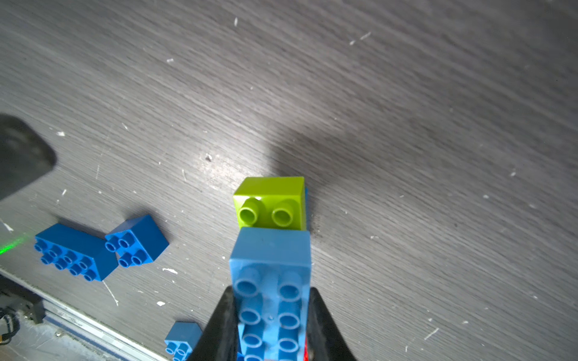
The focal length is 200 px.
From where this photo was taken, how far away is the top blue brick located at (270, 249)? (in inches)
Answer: The depth is 3.1 in.
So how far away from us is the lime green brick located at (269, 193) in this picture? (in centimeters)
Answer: That's 8.5 cm.
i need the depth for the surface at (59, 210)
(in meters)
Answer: Approximately 0.193 m.
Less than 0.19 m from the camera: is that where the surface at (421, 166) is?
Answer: yes
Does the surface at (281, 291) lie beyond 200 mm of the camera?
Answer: no
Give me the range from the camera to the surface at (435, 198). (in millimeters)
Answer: I'd say 112 mm.
